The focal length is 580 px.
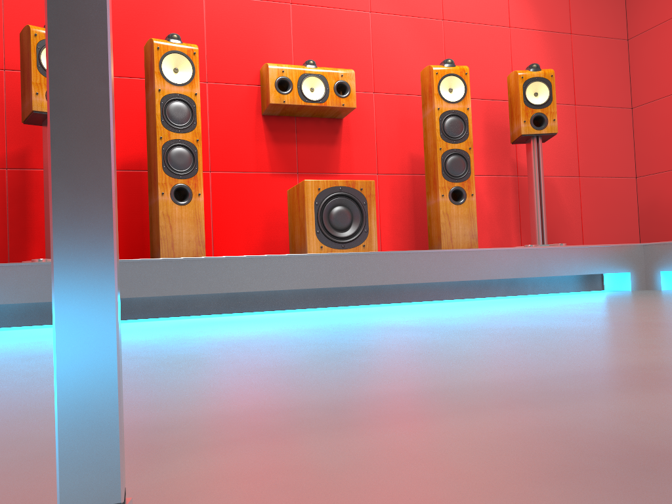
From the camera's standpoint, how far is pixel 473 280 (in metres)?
3.03

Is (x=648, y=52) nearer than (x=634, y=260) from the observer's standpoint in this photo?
No

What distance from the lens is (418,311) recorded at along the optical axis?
2.28m

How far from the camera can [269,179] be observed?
3322 millimetres

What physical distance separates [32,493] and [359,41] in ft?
11.2

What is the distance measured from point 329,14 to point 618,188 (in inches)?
92.0

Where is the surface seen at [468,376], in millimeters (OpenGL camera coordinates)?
(202, -190, -887)

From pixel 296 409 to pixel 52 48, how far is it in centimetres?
56

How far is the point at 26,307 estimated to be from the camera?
2.37 metres

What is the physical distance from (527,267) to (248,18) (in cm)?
207

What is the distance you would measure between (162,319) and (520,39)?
2.99 metres

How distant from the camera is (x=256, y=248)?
129 inches

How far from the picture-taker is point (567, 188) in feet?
13.0

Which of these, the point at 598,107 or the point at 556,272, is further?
the point at 598,107

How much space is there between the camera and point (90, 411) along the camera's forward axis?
0.78ft

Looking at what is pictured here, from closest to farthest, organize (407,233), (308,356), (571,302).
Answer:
(308,356)
(571,302)
(407,233)

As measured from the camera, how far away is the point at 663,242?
3.02m

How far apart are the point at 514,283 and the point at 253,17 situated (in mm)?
2094

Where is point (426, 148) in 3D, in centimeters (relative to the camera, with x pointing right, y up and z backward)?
(51, 58, -328)

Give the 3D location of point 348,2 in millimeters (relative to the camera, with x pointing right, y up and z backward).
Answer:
(74, 1508, -3524)

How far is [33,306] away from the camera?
7.82 feet

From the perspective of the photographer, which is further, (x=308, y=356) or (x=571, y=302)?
(x=571, y=302)

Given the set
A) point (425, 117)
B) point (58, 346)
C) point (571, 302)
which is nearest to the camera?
point (58, 346)
